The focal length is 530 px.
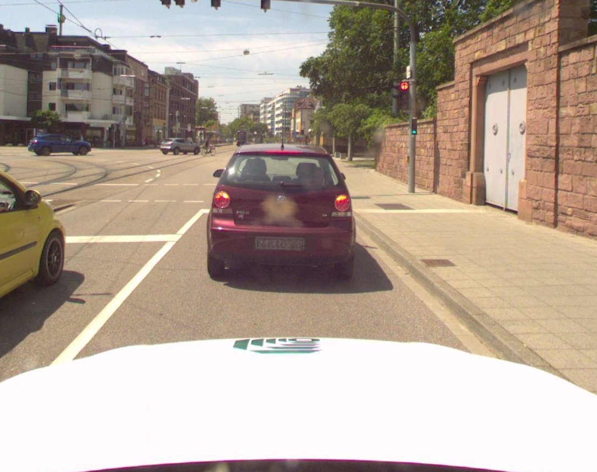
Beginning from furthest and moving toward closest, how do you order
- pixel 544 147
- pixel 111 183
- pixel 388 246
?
1. pixel 111 183
2. pixel 544 147
3. pixel 388 246

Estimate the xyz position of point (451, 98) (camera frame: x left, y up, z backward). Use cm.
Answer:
(-391, 350, -1347)

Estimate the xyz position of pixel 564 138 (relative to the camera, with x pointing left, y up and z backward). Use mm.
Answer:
(-4150, 1543, -8437)

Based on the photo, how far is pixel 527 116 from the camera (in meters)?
9.41

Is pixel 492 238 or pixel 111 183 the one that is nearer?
pixel 492 238

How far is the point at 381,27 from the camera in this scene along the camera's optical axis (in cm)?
2302

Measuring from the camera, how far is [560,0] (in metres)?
8.18

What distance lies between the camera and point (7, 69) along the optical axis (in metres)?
61.8

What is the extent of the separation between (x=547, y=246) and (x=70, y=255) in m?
5.98

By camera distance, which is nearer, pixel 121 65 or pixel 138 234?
pixel 138 234

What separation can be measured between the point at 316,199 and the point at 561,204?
5.00 m

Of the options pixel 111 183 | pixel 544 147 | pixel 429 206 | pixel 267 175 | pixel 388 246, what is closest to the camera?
pixel 267 175

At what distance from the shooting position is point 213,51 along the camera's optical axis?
4055 cm

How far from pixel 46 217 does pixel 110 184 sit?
12463 millimetres

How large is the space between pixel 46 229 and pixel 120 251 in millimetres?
1837

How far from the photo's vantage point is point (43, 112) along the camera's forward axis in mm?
62828

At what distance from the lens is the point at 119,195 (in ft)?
45.4

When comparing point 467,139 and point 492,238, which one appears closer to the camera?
point 492,238

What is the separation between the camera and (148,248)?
7.20 meters

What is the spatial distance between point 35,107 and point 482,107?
69.7m

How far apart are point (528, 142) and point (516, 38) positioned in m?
1.97

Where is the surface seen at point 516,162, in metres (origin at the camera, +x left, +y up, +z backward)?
(-4.26, 1.47, -10.59)

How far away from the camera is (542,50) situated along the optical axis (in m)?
8.75
